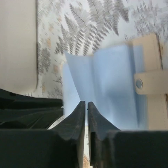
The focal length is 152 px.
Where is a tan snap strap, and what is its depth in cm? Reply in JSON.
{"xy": [152, 82], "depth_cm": 15.9}
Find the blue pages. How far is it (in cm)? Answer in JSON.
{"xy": [112, 84], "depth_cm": 18.6}
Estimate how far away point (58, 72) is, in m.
0.28
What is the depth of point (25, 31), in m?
0.31
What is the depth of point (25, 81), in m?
0.31
